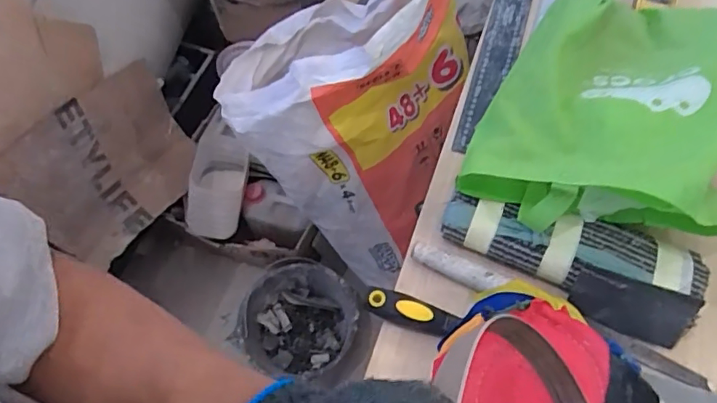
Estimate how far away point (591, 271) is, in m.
0.501
